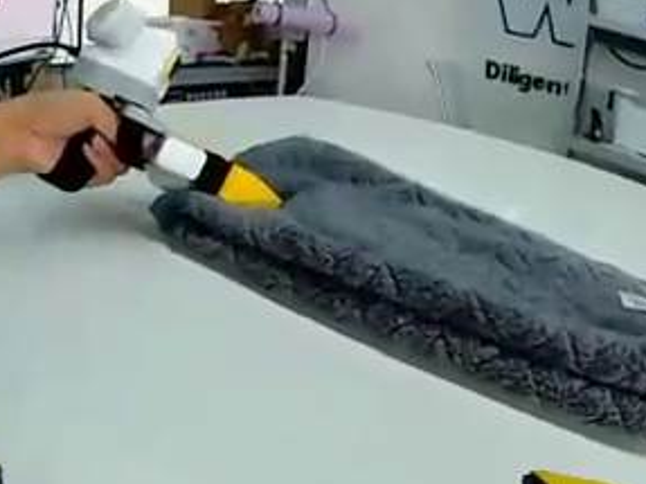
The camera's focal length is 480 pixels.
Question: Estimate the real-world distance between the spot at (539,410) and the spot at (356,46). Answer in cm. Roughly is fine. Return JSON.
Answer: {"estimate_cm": 284}

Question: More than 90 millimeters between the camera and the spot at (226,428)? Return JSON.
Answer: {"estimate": true}

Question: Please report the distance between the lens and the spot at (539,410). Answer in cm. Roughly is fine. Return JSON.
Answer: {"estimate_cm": 21}

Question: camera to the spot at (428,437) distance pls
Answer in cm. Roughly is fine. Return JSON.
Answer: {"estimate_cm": 19}

